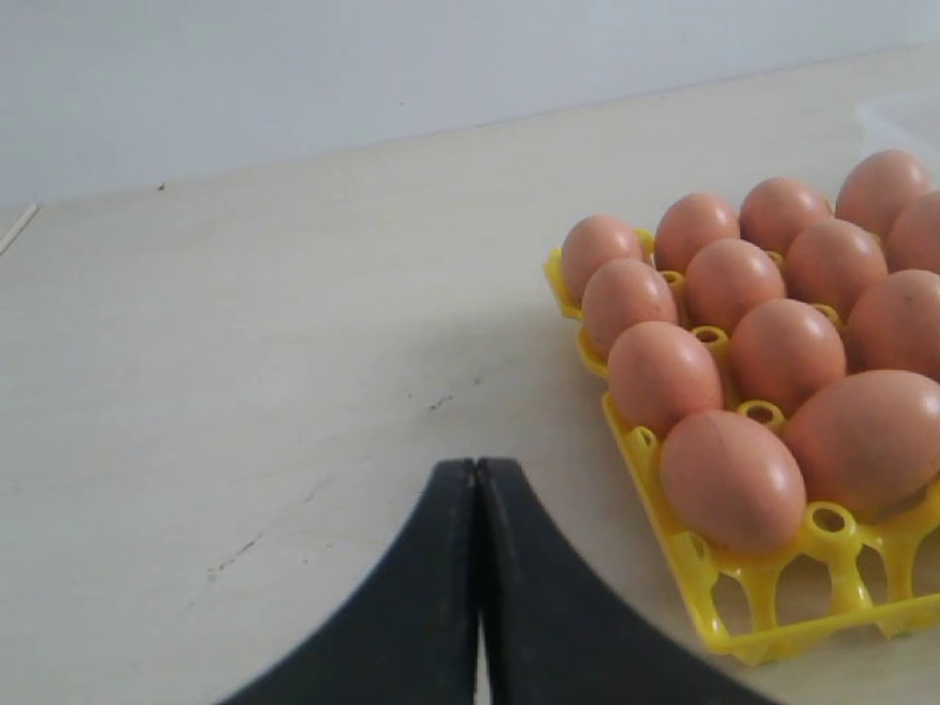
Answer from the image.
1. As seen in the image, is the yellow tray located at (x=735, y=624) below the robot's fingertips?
yes
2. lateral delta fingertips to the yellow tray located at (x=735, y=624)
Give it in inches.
3.5 inches right
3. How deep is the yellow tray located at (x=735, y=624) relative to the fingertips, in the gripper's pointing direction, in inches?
3.7 inches
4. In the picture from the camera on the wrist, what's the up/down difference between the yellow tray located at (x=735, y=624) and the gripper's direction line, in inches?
4.4 inches down
